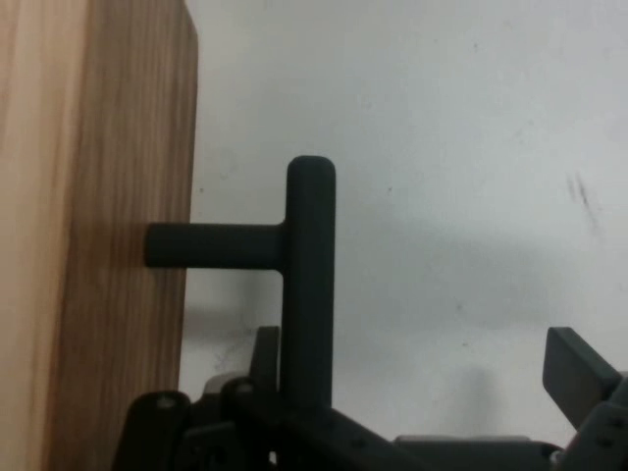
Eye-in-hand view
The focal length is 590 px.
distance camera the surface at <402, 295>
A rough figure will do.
0.24 meters

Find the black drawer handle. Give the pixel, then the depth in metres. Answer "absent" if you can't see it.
<309, 276>, 0.14 meters

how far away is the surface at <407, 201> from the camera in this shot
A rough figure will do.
0.24 meters

